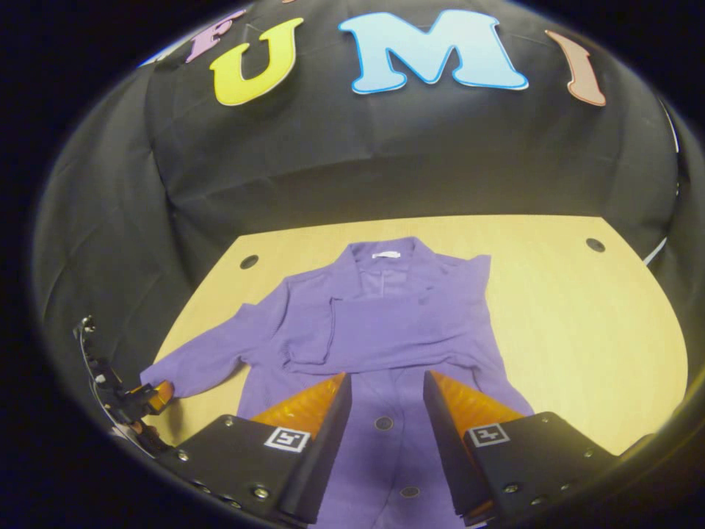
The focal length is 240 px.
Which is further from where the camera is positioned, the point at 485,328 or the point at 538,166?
the point at 538,166

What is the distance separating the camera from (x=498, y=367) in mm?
220

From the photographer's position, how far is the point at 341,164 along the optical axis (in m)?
0.505

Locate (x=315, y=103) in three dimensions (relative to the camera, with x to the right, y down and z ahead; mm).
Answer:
(-97, -402, 404)

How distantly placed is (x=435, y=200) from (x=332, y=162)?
0.268 metres

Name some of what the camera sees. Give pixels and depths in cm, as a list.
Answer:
- wooden table [573, 330]: 22.8 cm
- purple button-front garment [382, 345]: 29.6 cm

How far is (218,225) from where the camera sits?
2.466 feet

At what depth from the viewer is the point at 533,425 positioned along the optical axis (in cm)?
5.0

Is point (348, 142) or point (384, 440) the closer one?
point (384, 440)

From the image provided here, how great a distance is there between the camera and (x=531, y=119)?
0.987 feet

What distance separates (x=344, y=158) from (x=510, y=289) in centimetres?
46.3

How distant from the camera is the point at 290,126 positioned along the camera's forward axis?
1.503ft

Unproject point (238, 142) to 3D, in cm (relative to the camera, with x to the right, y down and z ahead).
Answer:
(-32.5, -37.5, 51.2)

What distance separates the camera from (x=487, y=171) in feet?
1.424

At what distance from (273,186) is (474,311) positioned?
586 mm

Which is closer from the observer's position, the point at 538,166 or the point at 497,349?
the point at 497,349

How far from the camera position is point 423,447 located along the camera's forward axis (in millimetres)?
178

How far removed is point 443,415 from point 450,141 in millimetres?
518
